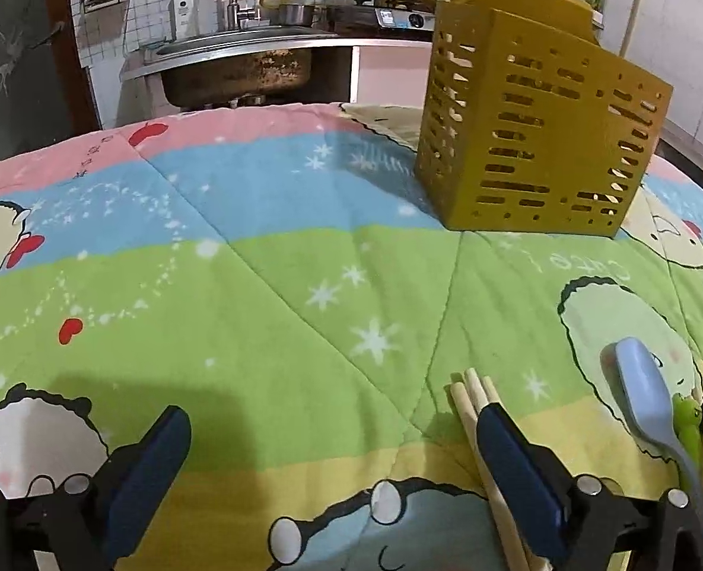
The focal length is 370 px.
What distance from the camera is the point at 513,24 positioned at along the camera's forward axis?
12.4cm

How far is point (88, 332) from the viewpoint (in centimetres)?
13.4

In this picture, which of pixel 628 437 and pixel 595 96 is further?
pixel 595 96

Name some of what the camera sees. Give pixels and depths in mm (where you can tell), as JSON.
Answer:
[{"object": "mustard-yellow slotted utensil holder", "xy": [538, 127], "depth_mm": 165}, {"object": "steel sink", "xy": [237, 68], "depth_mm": 813}, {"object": "quilt", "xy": [272, 286], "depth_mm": 162}, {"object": "green frog-topped utensil", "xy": [688, 423]}, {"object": "light-blue spoon", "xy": [639, 394], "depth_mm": 124}]

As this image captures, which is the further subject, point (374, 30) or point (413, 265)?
point (374, 30)

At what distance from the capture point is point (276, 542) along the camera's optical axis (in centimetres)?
8.9

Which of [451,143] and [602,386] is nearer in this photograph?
[602,386]

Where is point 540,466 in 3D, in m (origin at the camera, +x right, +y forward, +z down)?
(0.046, 0.071, 0.042)

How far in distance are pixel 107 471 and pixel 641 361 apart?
0.211 meters

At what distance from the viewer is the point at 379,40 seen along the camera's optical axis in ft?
2.803

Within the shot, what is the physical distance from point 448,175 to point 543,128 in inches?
2.47

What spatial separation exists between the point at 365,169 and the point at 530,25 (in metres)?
0.144

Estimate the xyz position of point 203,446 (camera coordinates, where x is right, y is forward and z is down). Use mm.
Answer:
(-50, 109, 55)

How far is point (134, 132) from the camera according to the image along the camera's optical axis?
28.3 cm

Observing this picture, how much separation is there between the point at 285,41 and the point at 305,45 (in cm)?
5.4

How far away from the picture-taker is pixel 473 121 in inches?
6.46

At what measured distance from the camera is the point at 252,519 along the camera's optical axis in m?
0.094

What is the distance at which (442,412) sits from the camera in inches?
4.92
